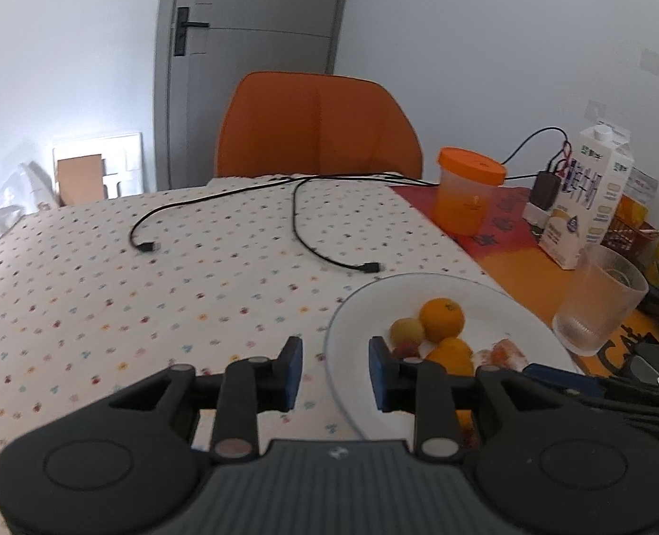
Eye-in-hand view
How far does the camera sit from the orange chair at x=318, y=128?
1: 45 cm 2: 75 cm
2
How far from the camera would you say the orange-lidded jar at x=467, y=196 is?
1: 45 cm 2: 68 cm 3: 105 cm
1
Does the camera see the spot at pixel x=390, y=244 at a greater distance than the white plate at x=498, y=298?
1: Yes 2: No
1
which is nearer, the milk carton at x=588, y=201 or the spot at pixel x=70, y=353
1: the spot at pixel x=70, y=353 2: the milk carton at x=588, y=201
1
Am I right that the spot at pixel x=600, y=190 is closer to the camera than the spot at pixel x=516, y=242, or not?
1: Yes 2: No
1
